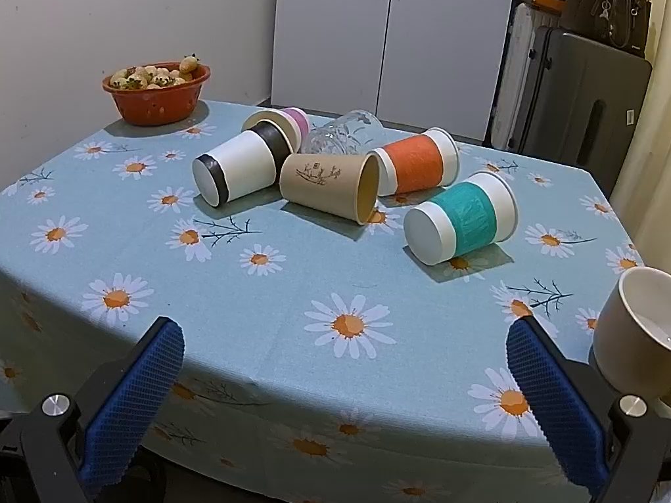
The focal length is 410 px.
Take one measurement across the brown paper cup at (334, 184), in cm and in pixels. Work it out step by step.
Real size ≈ 10.3 cm
Opposite edges: (279, 179), (378, 189)
Apparent size = √((378 − 279)² + (189 − 179)²) = 100 px
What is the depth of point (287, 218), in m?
0.404
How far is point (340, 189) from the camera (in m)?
0.376
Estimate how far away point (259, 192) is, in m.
0.444
